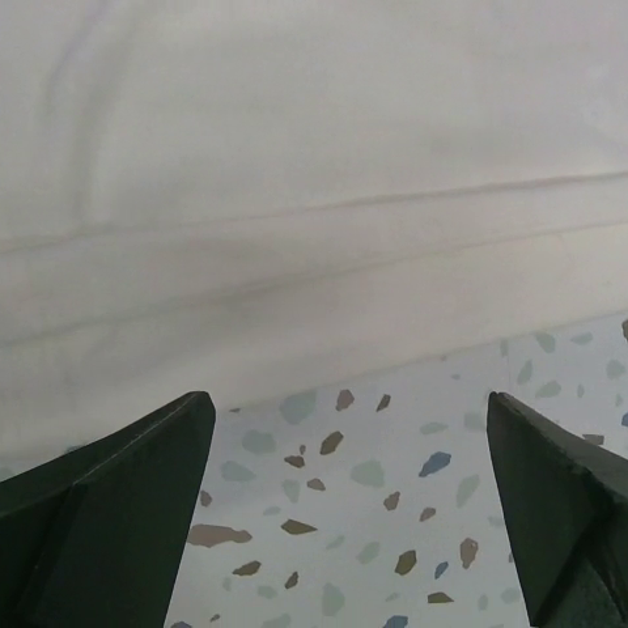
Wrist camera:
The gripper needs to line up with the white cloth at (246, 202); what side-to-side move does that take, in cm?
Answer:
From here, 4.5 centimetres left.
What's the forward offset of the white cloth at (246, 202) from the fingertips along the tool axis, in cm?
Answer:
The white cloth at (246, 202): 9.6 centimetres.
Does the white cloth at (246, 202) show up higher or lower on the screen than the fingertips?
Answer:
In the image, the white cloth at (246, 202) appears higher than the fingertips.
